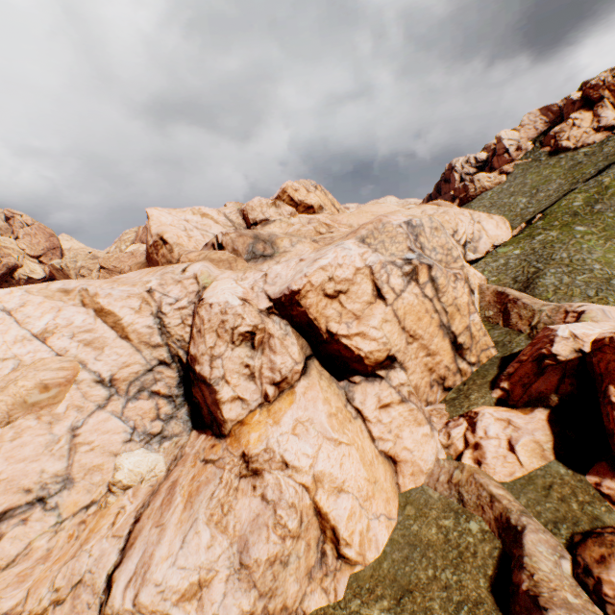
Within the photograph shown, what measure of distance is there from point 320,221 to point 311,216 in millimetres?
3456

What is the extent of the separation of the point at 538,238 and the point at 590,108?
187 ft

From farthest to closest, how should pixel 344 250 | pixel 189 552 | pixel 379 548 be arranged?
pixel 344 250
pixel 379 548
pixel 189 552

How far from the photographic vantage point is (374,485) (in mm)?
18391

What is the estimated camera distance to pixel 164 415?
2527 centimetres

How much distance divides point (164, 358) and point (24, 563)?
14.3m

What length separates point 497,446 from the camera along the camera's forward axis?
19.0 metres

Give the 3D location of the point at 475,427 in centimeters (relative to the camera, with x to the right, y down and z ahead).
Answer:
(1138, 812, 2088)

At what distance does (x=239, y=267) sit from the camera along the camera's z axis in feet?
101

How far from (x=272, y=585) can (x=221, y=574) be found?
2488mm

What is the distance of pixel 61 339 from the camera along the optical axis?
24.3 metres

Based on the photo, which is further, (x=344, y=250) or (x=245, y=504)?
(x=344, y=250)

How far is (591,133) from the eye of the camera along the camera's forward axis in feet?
215

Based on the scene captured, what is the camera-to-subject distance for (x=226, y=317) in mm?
22734

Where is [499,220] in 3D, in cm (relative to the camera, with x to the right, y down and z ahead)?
(3002, -1362, 4816)

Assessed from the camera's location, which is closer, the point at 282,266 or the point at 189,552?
the point at 189,552

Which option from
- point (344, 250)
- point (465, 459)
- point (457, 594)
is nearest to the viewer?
point (457, 594)

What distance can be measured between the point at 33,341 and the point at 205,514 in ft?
62.0

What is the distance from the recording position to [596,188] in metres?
43.5

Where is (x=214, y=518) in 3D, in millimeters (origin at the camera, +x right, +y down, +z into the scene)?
(-4938, 11232, 16375)

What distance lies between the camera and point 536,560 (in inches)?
511

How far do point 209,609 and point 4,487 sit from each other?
55.1ft

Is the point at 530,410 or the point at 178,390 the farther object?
the point at 178,390
